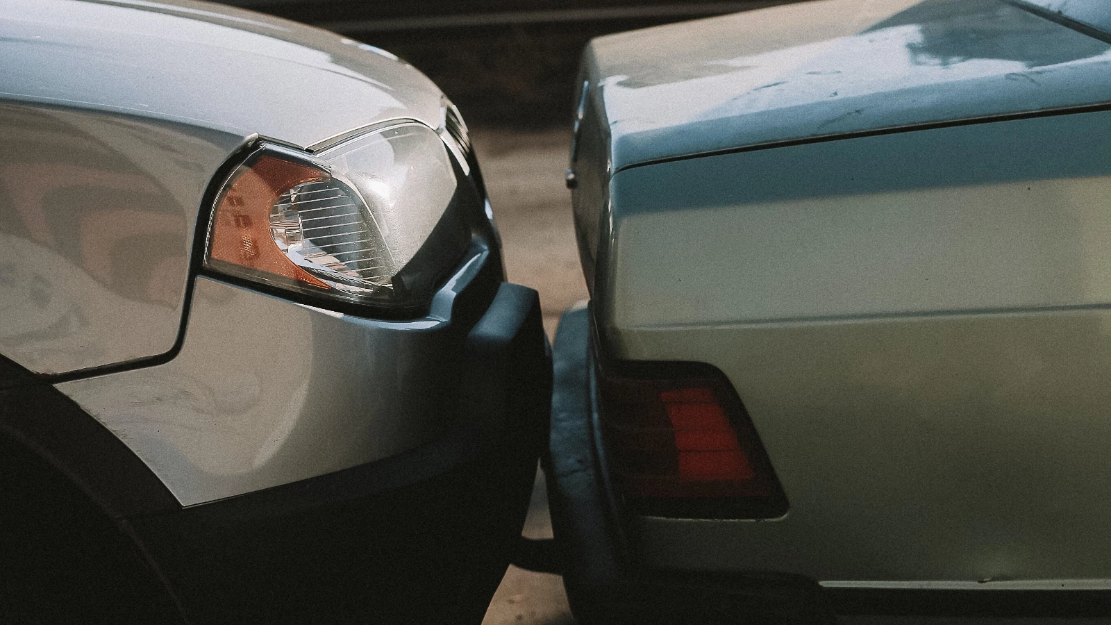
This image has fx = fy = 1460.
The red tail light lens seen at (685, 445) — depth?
about 1.58 m
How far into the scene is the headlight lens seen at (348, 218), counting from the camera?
about 1.72 m
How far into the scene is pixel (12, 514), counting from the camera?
about 1.67 m
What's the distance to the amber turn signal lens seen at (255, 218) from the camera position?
about 1.65 m
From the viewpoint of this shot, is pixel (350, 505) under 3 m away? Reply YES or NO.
YES
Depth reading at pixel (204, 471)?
about 1.64 m
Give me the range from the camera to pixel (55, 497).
about 1.67 m
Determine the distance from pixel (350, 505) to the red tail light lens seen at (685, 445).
about 0.39 m
